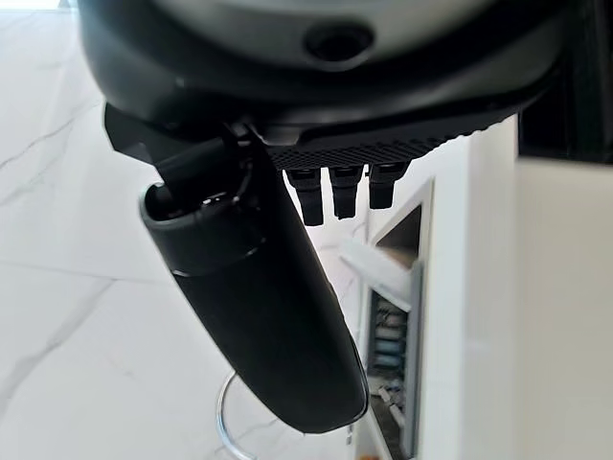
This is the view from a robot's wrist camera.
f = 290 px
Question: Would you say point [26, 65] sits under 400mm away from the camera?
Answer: Nope

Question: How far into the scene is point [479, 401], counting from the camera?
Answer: Approximately 211mm

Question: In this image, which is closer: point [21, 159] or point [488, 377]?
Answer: Point [488, 377]

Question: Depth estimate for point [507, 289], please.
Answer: Approximately 234mm

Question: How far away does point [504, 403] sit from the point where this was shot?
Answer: Approximately 220mm

